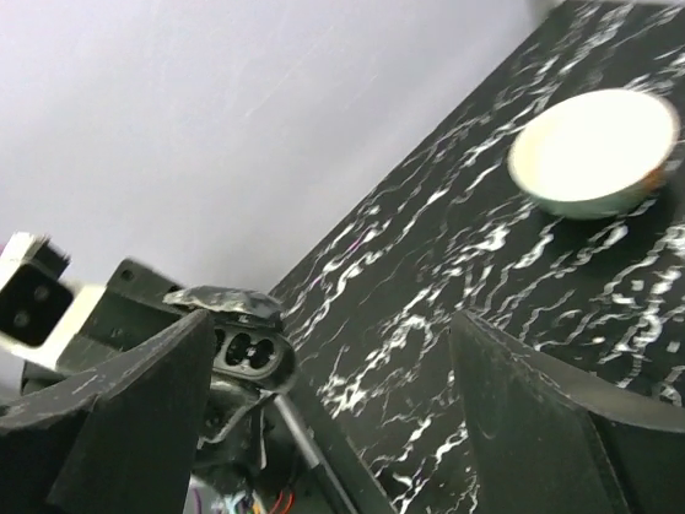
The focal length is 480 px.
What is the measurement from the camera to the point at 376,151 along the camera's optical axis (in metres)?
0.79

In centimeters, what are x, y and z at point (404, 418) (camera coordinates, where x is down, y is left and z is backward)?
(17.6, -6.7, -52.2)

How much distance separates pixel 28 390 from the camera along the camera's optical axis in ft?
1.03

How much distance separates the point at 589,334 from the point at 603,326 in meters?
0.01

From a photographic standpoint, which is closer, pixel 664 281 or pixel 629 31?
pixel 664 281

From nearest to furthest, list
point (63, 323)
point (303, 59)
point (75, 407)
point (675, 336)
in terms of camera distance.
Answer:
point (75, 407) → point (63, 323) → point (675, 336) → point (303, 59)

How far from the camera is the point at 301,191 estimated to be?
0.76 metres

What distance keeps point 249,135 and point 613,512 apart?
667 mm

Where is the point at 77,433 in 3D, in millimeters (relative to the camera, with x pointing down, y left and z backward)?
(27, 40, -71)

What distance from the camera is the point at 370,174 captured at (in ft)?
2.58

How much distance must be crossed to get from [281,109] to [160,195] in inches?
8.17

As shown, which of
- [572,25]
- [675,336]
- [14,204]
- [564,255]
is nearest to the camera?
[675,336]

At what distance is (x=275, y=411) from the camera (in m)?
0.62

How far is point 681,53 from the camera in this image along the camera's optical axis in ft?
1.97

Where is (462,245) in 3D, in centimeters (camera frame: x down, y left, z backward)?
(-1.4, -15.1, -61.2)

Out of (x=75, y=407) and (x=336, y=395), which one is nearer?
(x=75, y=407)

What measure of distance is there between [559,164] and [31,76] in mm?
605

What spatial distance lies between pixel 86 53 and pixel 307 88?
0.28m

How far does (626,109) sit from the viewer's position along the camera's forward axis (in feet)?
1.70

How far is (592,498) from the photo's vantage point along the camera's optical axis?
0.220 ft

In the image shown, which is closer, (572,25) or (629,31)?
(629,31)

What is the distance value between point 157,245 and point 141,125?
17.4 centimetres

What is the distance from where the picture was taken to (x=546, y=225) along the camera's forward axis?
0.56 meters
